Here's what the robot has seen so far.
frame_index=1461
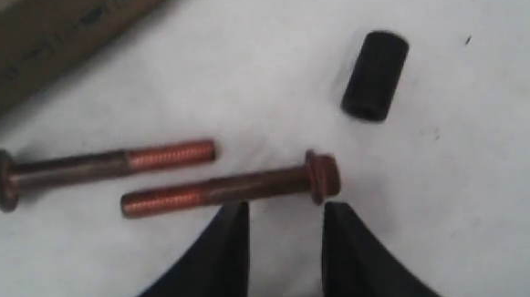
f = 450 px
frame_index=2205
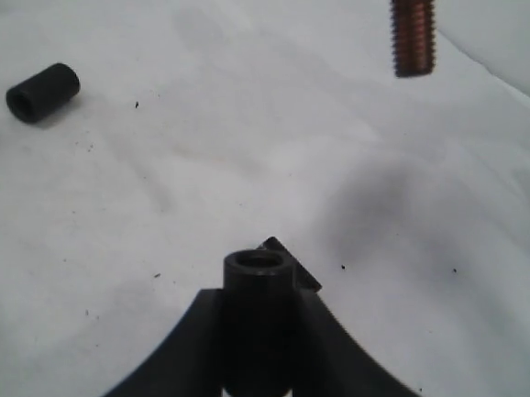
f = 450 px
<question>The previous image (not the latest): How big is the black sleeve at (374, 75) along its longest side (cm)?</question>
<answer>~3.5 centimeters.</answer>
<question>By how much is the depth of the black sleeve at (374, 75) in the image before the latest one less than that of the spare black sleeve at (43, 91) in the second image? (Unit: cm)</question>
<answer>4.9 centimeters.</answer>
